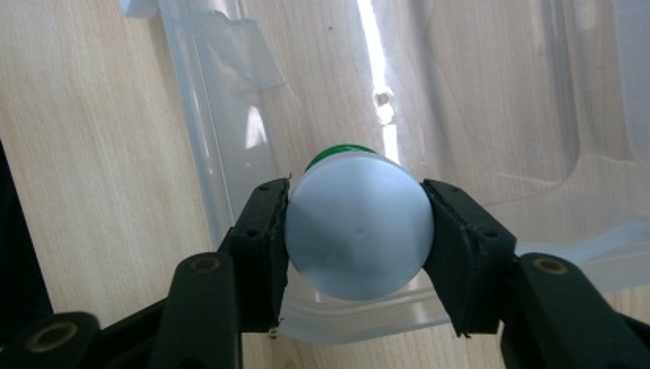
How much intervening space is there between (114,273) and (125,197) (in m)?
0.047

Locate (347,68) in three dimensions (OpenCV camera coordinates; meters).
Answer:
(0.012, -0.065, 0.192)

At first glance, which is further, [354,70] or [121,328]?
[354,70]

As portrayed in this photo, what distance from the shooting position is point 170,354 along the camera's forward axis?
0.159 ft

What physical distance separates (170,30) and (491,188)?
204 millimetres

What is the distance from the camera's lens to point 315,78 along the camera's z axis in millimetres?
193

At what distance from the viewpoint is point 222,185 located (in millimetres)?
199

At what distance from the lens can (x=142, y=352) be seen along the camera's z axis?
0.062 metres

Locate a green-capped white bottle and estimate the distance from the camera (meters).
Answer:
(358, 232), 0.089 meters

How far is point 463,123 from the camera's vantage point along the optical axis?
7.70 inches

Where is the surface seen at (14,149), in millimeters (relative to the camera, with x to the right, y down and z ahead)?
(-179, -21, 197)

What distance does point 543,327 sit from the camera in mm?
55

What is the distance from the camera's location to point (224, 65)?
192 mm

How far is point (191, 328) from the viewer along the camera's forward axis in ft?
0.174

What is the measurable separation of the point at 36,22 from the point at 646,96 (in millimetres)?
348

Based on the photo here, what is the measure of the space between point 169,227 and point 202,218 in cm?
2.1

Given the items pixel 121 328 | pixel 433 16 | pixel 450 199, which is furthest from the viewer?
pixel 433 16

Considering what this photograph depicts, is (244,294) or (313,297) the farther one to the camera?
(313,297)
